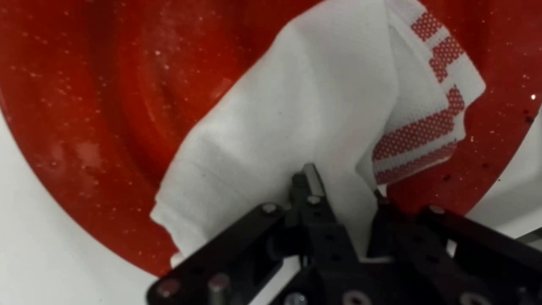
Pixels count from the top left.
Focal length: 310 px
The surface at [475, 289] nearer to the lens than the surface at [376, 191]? yes
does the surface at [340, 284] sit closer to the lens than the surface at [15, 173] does yes
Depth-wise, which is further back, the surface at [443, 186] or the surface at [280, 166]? surface at [443, 186]
